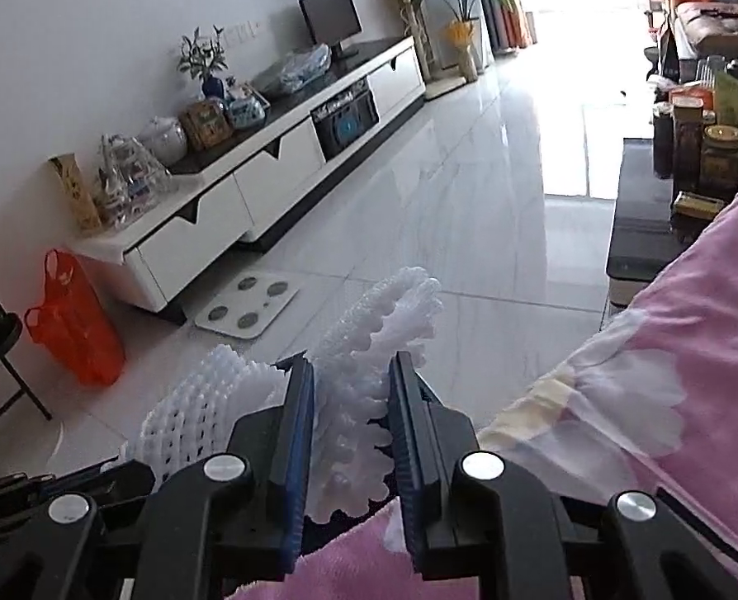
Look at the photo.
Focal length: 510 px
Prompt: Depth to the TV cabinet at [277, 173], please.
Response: 186.6 cm

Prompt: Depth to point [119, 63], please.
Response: 154.1 cm

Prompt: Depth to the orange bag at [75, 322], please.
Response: 137.1 cm

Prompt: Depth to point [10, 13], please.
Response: 114.7 cm

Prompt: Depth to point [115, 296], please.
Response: 160.0 cm

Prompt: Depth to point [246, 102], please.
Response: 183.7 cm

